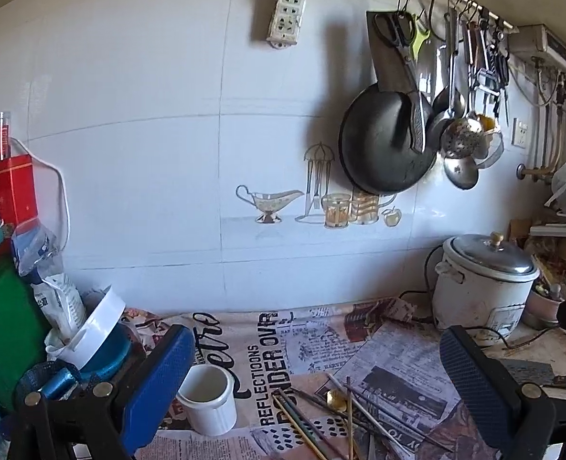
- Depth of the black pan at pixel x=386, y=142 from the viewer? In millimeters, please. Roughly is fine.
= 496
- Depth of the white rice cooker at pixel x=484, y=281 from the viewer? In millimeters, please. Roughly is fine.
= 488
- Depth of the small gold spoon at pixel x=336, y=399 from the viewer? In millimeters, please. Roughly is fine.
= 444
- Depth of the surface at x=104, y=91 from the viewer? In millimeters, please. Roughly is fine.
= 436
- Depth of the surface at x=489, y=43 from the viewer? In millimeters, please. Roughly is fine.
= 450
